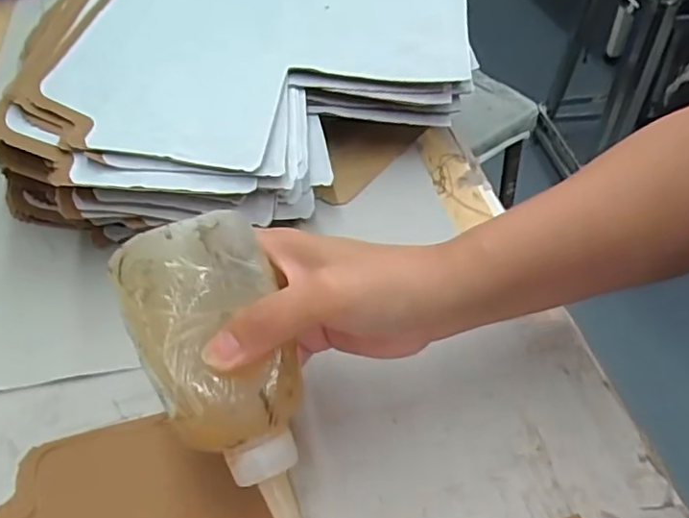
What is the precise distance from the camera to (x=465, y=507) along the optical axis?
307 millimetres

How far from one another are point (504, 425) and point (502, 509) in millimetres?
44

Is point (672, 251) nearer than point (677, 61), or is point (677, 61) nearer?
point (672, 251)

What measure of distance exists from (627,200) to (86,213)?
1.022ft

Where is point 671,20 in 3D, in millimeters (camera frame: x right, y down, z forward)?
(596, -435, 1205)

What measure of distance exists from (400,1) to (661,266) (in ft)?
1.009

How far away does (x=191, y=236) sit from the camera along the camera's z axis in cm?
26.4

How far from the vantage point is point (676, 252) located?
0.341m

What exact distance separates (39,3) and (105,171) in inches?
15.70

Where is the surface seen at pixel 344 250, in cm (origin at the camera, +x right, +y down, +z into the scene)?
(0.0, -0.4, 29.6)

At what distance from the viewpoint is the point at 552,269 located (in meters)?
0.312

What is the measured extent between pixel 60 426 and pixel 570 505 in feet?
0.855

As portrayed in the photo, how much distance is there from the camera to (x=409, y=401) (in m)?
0.347

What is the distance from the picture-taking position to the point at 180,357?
0.864ft

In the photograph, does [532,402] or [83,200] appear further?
[83,200]

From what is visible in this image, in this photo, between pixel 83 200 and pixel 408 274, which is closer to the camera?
pixel 408 274

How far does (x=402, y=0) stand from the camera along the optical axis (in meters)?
0.532

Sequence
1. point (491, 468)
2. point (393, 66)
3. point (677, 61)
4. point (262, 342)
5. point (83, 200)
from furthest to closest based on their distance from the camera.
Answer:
point (677, 61) > point (393, 66) > point (83, 200) > point (491, 468) > point (262, 342)

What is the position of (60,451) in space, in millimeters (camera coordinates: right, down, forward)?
(-148, 100, 332)

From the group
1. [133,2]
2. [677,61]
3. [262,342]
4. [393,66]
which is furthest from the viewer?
[677,61]

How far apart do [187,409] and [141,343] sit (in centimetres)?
3.4

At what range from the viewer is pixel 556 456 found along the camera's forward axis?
32.1 cm

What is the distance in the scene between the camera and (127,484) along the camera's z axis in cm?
32.5
